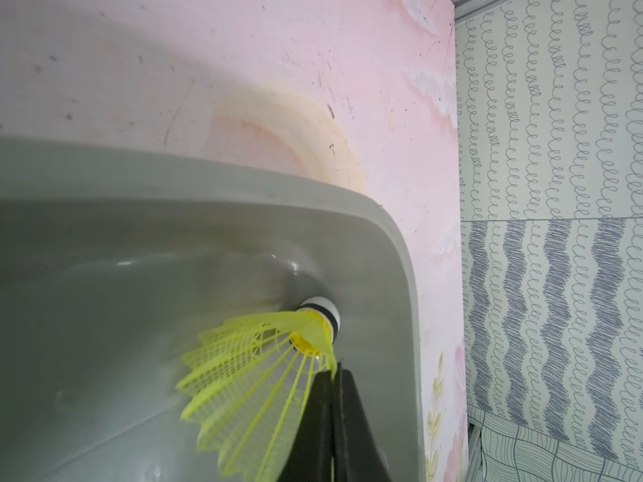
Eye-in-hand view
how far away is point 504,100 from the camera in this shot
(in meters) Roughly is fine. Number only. 0.42
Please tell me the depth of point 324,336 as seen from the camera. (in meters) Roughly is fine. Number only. 0.13
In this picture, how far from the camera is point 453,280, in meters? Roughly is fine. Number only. 0.40
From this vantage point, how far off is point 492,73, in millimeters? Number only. 427
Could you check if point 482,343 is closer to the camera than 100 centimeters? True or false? True
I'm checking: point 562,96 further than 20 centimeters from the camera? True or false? True
